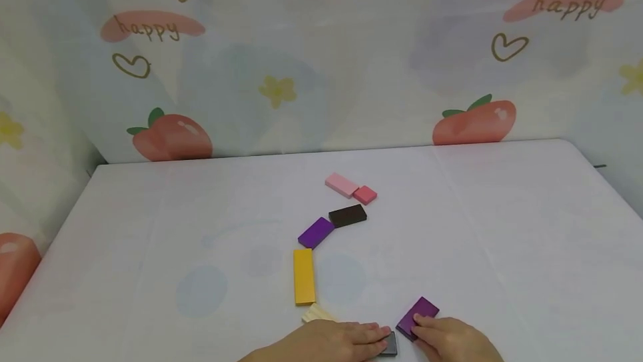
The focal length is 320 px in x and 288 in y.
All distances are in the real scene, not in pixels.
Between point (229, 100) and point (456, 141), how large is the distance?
0.466 m

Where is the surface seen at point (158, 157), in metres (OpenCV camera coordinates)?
(-0.348, -0.056, 0.674)

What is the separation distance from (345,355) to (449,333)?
0.115 metres

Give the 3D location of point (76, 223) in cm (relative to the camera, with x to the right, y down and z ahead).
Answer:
(-44.9, 8.6, 57.7)

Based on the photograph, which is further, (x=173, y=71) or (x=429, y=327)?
(x=173, y=71)

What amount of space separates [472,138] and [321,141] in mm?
314

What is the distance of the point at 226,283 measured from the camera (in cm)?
49.4

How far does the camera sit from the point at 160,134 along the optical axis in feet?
2.076

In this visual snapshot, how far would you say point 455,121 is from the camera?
0.633 meters

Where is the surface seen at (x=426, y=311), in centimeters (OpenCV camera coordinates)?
(14.2, 19.6, 44.9)

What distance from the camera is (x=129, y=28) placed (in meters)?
0.461

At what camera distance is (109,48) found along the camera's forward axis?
1.605 ft

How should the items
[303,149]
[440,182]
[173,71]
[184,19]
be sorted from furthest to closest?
[303,149], [440,182], [173,71], [184,19]

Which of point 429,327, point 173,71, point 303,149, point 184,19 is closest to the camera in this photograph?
point 429,327

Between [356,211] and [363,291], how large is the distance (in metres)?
0.151

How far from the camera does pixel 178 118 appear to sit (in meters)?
0.617

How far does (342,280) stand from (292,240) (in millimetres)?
107

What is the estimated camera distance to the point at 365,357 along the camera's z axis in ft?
1.245

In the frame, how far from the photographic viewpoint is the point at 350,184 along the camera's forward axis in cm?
60.3

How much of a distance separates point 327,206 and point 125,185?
41.9 cm

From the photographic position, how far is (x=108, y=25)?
0.460m

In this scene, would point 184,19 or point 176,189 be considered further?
point 176,189
